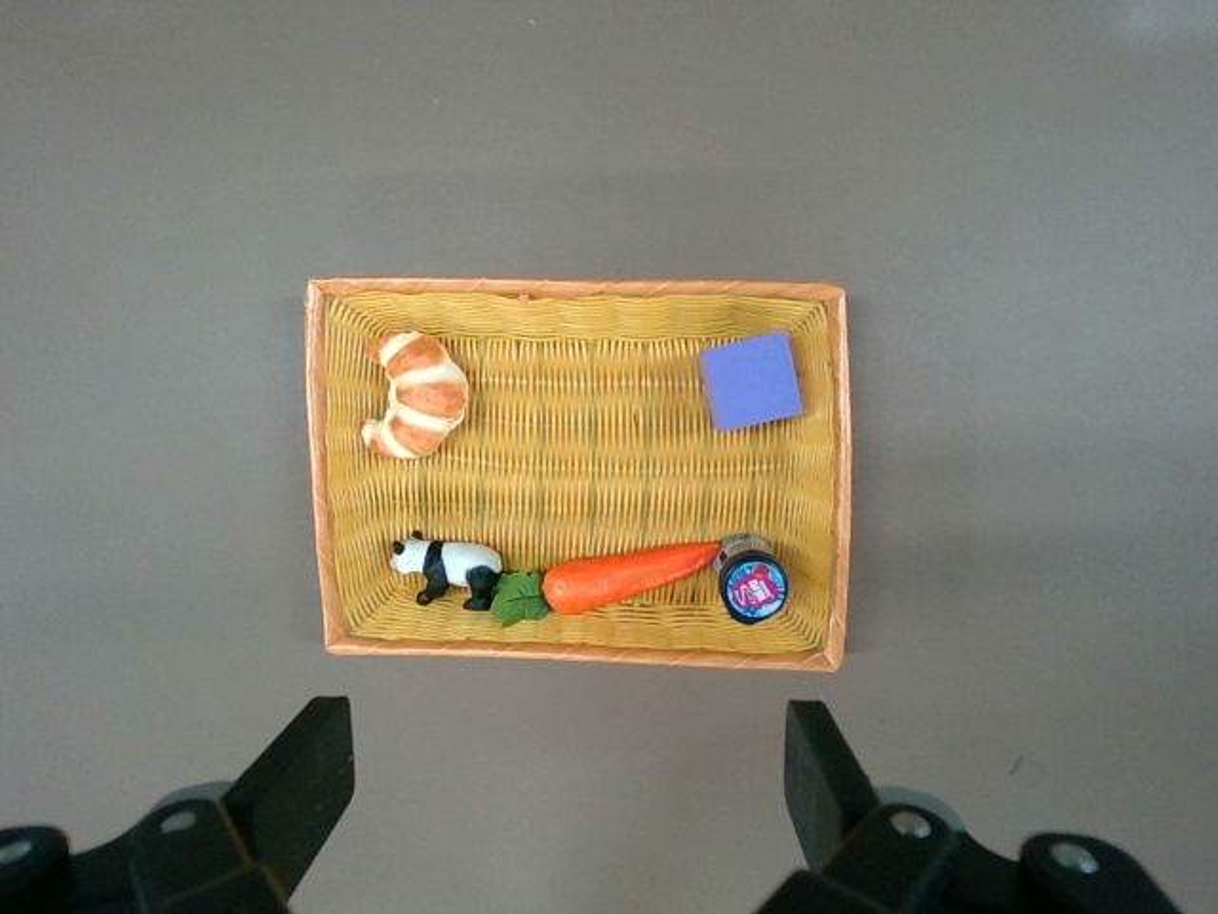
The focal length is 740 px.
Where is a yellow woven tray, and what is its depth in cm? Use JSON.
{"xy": [590, 452], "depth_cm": 60.1}
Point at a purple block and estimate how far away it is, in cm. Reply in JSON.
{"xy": [750, 381], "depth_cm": 52.8}
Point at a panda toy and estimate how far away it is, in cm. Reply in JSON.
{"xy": [471, 566], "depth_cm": 58.0}
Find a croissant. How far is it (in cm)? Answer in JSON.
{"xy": [429, 385], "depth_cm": 55.4}
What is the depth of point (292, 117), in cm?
59.4
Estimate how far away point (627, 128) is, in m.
0.58
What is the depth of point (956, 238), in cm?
57.7
